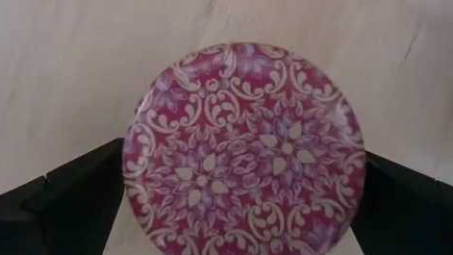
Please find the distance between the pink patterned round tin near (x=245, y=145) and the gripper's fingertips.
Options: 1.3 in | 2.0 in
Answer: 1.3 in
